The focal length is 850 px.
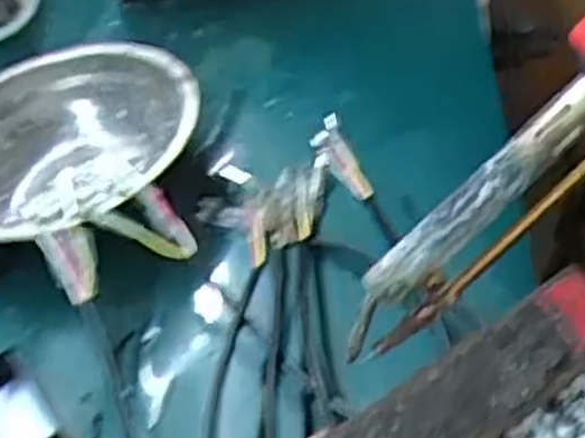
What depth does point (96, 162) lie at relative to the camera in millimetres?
447

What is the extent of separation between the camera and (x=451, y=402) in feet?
0.88

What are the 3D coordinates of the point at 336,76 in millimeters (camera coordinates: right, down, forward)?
(33, -106, 630)

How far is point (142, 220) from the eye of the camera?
0.36 metres

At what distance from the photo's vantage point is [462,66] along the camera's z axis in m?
0.64

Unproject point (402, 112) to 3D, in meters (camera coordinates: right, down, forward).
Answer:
(0.087, -0.084, 0.667)

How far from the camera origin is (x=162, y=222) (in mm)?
359

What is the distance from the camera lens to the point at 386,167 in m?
0.71

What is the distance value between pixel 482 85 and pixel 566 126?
1.512 ft

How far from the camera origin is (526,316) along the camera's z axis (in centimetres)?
27.8

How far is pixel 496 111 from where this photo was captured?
700mm

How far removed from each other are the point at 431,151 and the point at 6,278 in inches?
15.89

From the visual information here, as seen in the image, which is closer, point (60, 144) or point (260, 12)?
point (60, 144)

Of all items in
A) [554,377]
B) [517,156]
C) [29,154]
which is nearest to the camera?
[517,156]

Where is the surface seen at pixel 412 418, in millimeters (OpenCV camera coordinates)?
(38, 63, 266)

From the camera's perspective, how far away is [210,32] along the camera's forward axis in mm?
551

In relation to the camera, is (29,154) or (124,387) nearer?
(124,387)

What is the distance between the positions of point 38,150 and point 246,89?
0.12 m

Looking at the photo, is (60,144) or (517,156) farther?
(60,144)

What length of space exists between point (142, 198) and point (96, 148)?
0.322ft

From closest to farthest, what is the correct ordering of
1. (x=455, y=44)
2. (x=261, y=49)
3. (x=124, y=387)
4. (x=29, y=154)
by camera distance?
(x=124, y=387) < (x=29, y=154) < (x=261, y=49) < (x=455, y=44)

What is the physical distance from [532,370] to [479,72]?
1.370 ft

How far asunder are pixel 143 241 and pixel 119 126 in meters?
0.11
